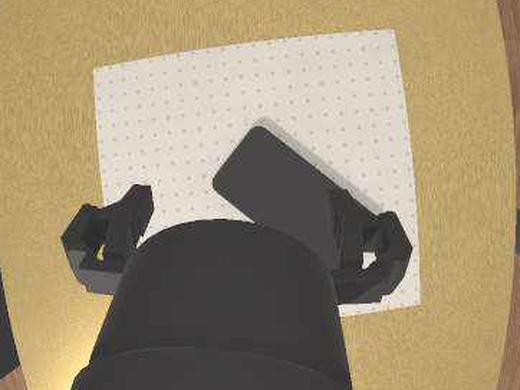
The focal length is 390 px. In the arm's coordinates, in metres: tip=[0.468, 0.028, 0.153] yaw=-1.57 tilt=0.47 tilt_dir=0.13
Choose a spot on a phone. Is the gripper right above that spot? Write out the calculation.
Phone: at (279, 190)
Going straight down, the gripper lands at: (265, 177)
Error right in the image ≈ 0.013 m
Error up in the image ≈ -0.011 m
Image right, in the arm's axes = (cos(yaw), sin(yaw)) = (cos(-1.57), sin(-1.57)) = (0.001, -1.000)
Image up, in the arm's axes = (-sin(yaw), cos(yaw)) = (1.000, 0.001)
Move = error right · image right + error up · image up = 0.013 · (0.001, -1.000) + (-0.011) · (1.000, 0.001) = (-0.011, -0.013) m
Goal = tip + move = (0.468, 0.028) + (-0.011, -0.013) = (0.457, 0.015) m
Distance to move = √((-0.011)² + (-0.013)²) = 0.017 m
Lined up (within 0.02 m)? 0.017 < 0.02, so yes
